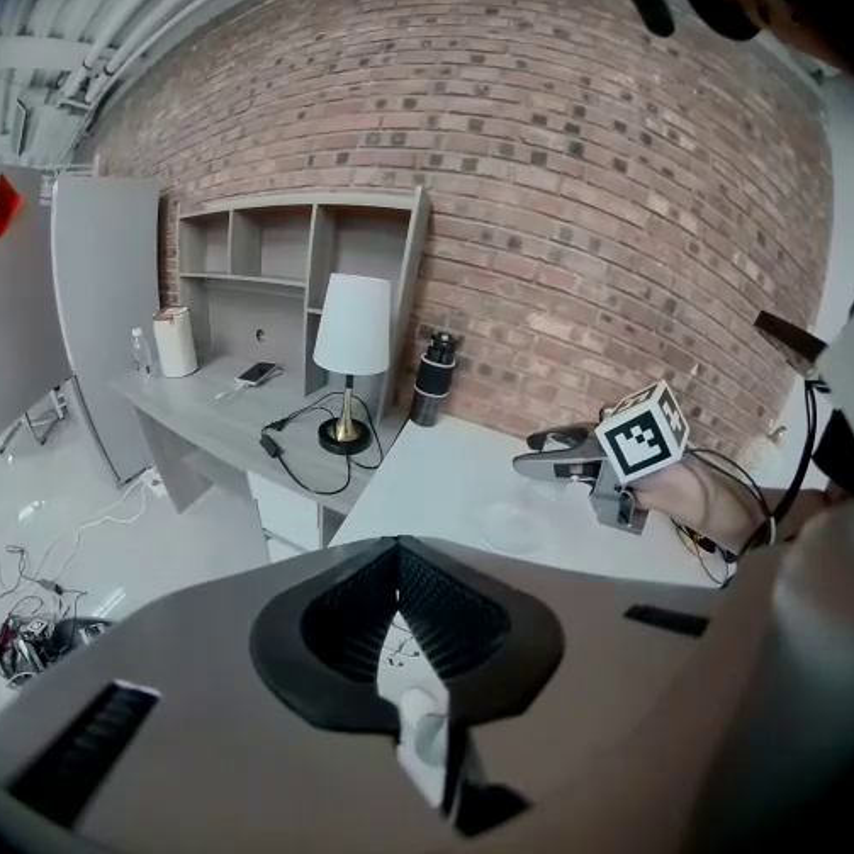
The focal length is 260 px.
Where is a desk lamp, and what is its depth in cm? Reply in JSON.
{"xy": [353, 333], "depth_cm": 45.4}
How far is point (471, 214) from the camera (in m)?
0.543
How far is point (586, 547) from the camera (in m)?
0.438
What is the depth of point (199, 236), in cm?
73.0
